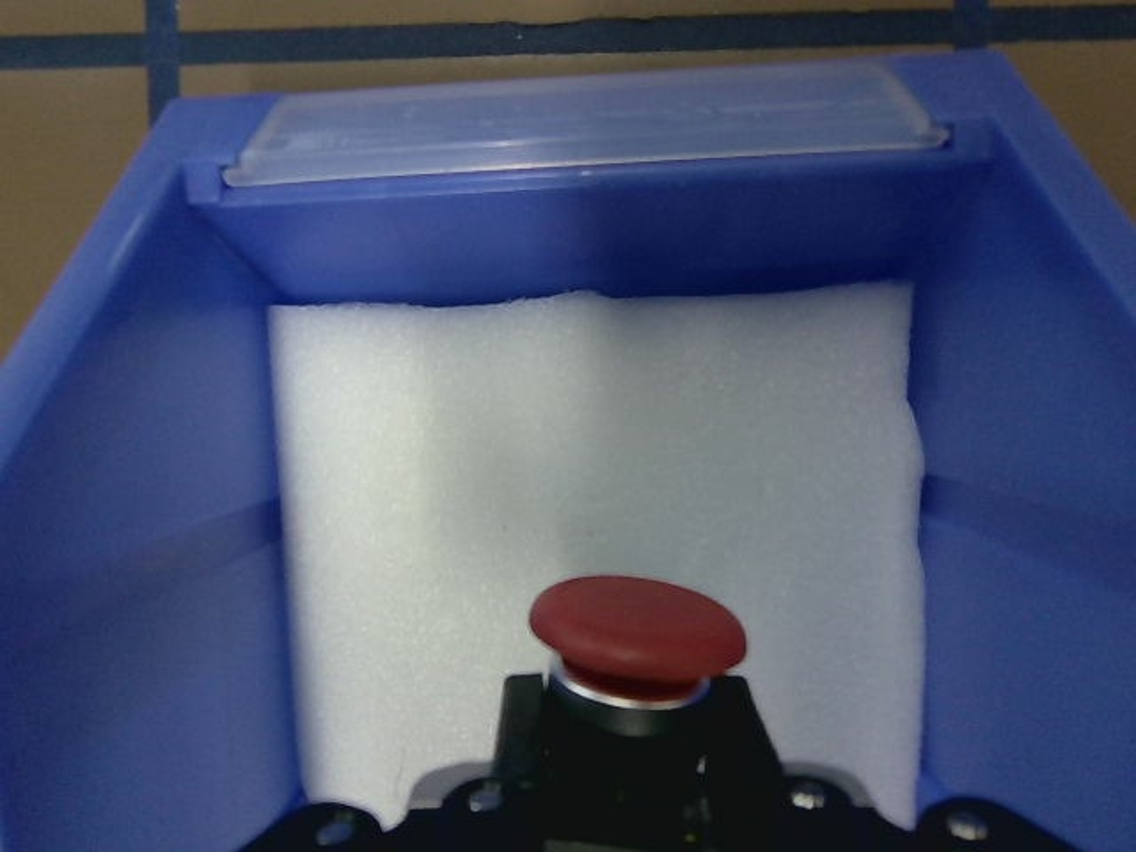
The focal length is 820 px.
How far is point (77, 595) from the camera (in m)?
0.16
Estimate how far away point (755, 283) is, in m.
0.21
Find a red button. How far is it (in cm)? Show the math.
Position in the image: (632, 638)
Edges: (531, 624), (744, 652)
Span in the image = √((744 - 531)² + (652 - 624)²) = 215 px
Real span ≈ 3.8 cm
Distance from the camera = focal length × real span / span in the image = 820 × 3.8 / 215 = 14.5 cm
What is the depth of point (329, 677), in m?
0.23
